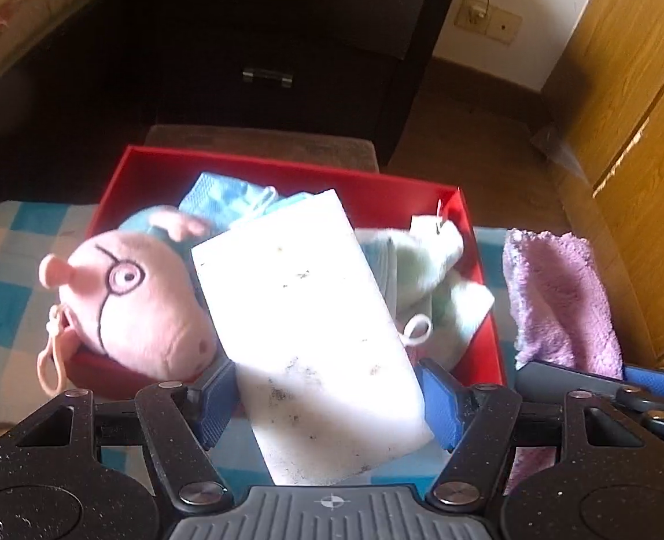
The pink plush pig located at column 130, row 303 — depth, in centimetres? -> 19.2cm, roughly.
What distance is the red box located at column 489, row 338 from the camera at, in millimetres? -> The camera is 280mm from the red box located at column 489, row 338.
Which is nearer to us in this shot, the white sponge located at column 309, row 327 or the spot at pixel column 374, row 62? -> the white sponge located at column 309, row 327
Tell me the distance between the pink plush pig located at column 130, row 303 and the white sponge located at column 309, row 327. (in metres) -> The distance is about 0.106m.
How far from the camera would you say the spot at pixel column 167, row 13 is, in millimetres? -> I'd say 608mm.
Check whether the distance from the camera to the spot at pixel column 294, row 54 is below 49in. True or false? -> true
